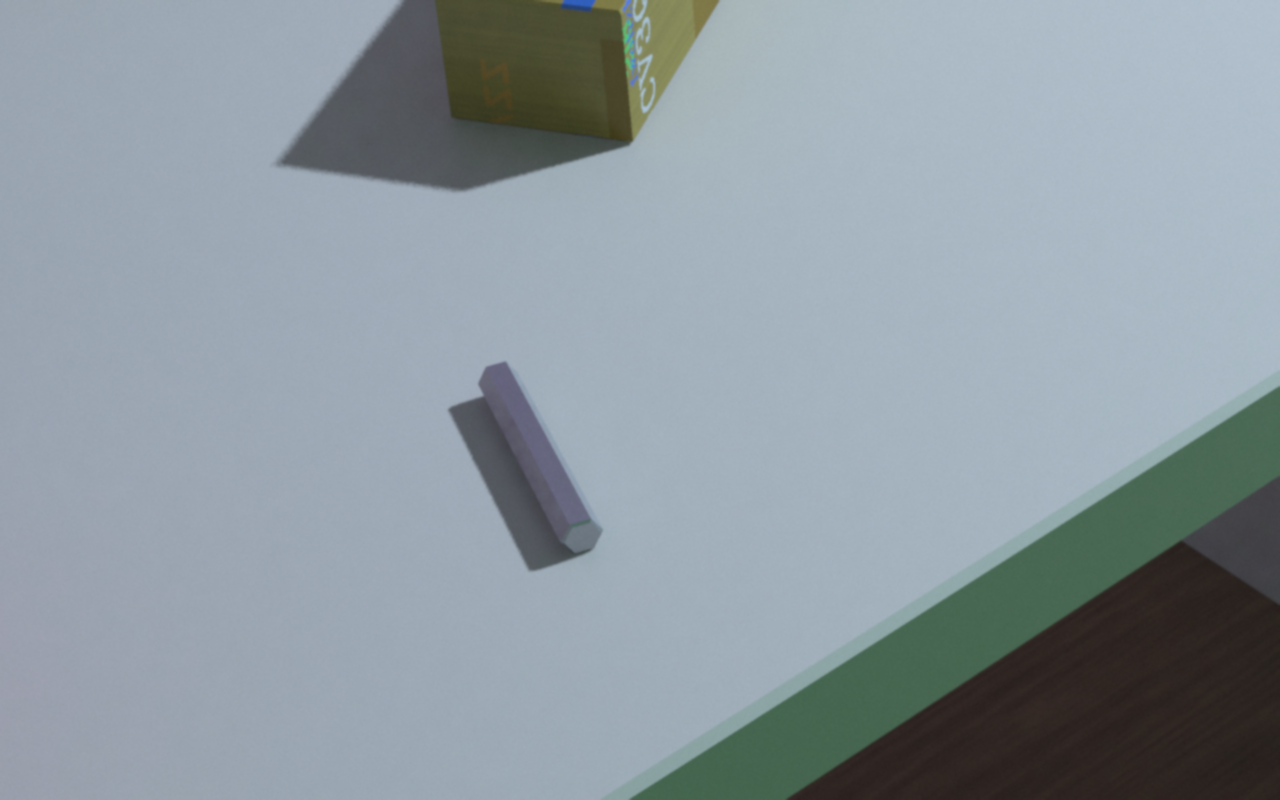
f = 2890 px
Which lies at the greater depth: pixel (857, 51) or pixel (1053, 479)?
pixel (857, 51)
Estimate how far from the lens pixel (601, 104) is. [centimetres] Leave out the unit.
68.4
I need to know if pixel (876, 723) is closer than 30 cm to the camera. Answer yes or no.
No
